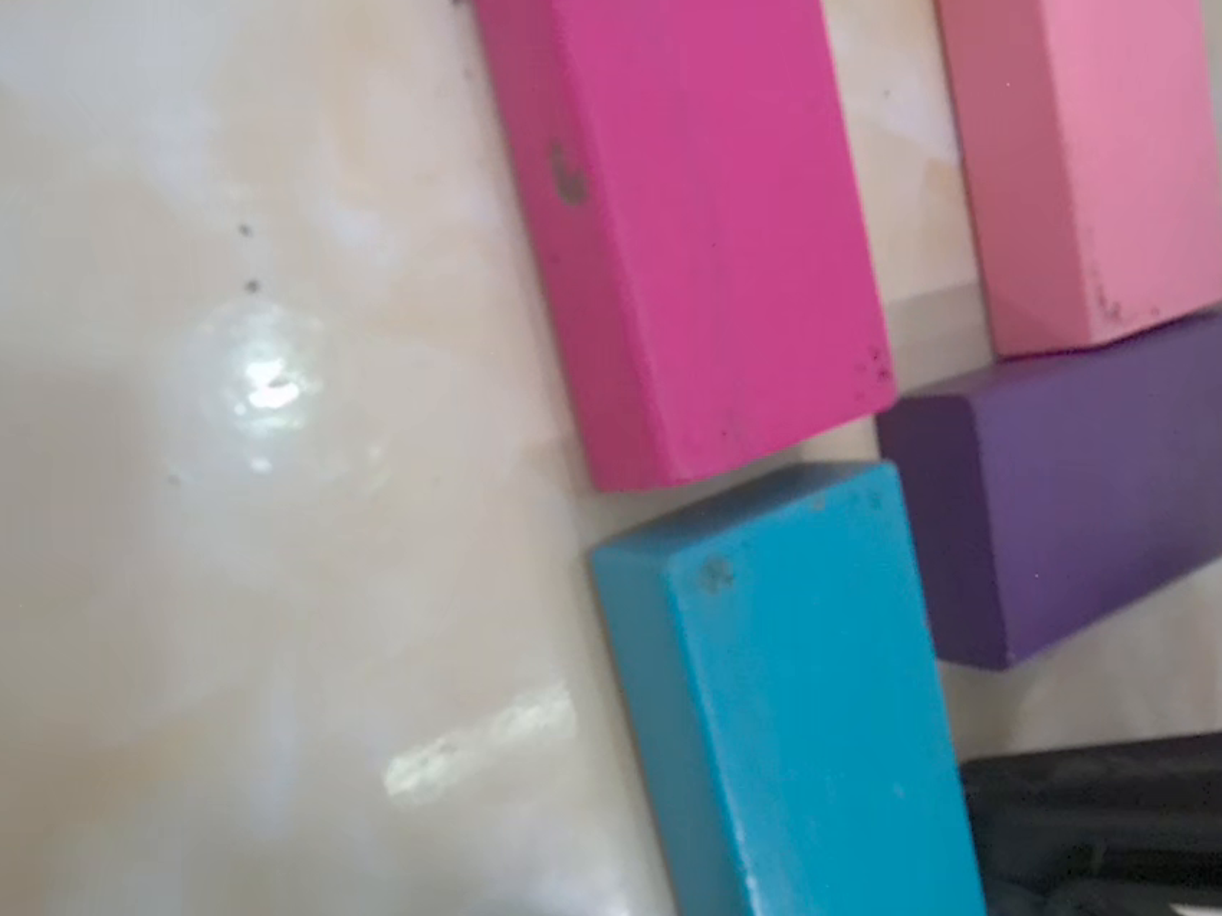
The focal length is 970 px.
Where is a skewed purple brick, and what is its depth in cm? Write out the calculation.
Position in the image: (1099, 482)
Endpoints: (1073, 350), (1145, 596)
Apparent size = sqrt((1145 - 1073)**2 + (596 - 350)**2) = 256 px
Real size ~ 2.9 cm
Depth = focal length * real size / apparent size = 970 * 2.9 / 256 = 11.0 cm
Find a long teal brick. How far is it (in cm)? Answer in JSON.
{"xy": [817, 900], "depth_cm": 8.8}
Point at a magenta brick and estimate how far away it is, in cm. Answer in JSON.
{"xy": [666, 95], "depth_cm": 8.1}
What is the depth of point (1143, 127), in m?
0.11
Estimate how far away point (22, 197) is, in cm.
7.2
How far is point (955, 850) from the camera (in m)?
0.10
